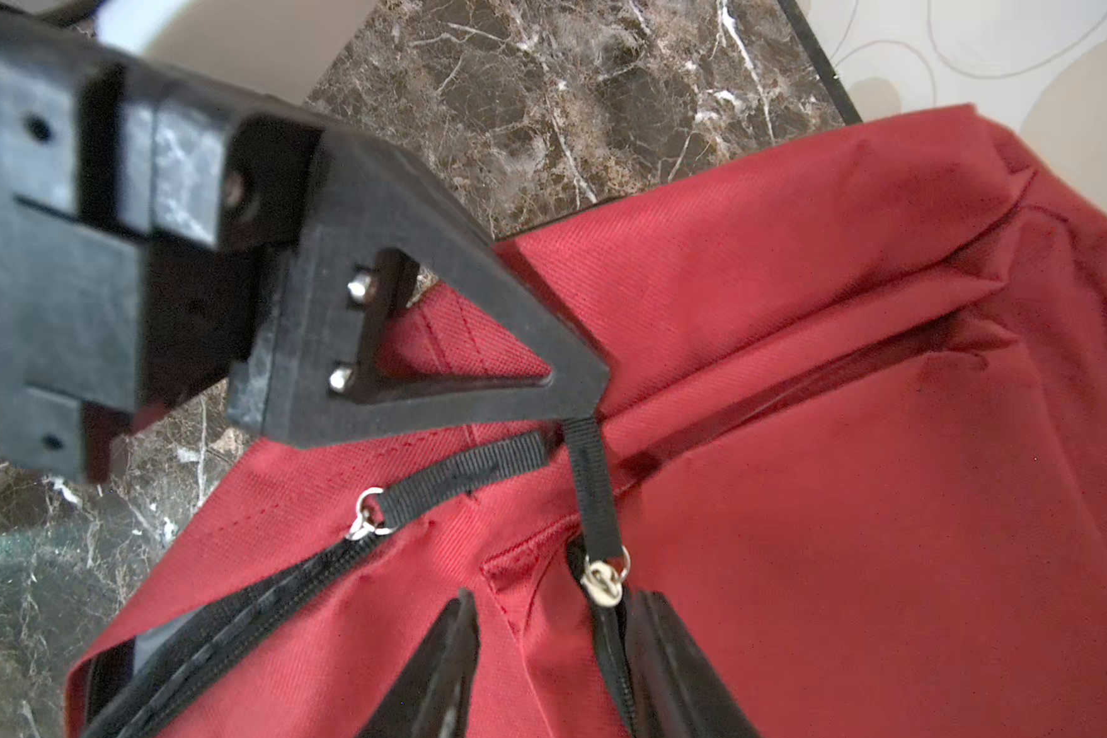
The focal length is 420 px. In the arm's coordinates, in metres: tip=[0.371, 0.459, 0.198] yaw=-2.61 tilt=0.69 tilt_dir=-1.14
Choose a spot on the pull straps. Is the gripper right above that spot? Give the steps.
Pull straps: at (591, 489)
Spot straight below the gripper: (545, 577)
Error right in the image ≈ 0.011 m
Error up in the image ≈ 0.026 m
Image right, in the arm's axes = (cos(yaw), sin(yaw)) = (cos(-2.61), sin(-2.61)) = (-0.862, -0.507)
Image up, in the arm's axes = (-sin(yaw), cos(yaw)) = (0.507, -0.862)
Move = error right × image right + error up × image up = 0.011 × (-0.862, -0.507) + 0.026 × (0.507, -0.862) = (0.004, -0.028) m
Goal = tip + move = (0.371, 0.459) + (0.004, -0.028) = (0.375, 0.431) m
Length of the move = √(0.004² + (-0.028)²) = 0.028 m
Lined up (within 0.02 m)? 0.028 ≥ 0.02, so no
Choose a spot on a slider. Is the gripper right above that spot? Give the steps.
Slider: at (603, 584)
Spot straight below the gripper: (545, 577)
Error right in the image ≈ 0.014 m
Error up in the image ≈ 0.002 m
Image right, in the arm's axes = (cos(yaw), sin(yaw)) = (cos(-2.61), sin(-2.61)) = (-0.862, -0.507)
Image up, in the arm's axes = (-sin(yaw), cos(yaw)) = (0.507, -0.862)
Move = error right × image right + error up × image up = 0.014 × (-0.862, -0.507) + 0.002 × (0.507, -0.862) = (-0.011, -0.009) m
Goal = tip + move = (0.371, 0.459) + (-0.011, -0.009) = (0.360, 0.450) m
Length of the move = √((-0.011)² + (-0.009)²) = 0.014 m
Lined up (within 0.02 m)? 0.014 < 0.02, so yes
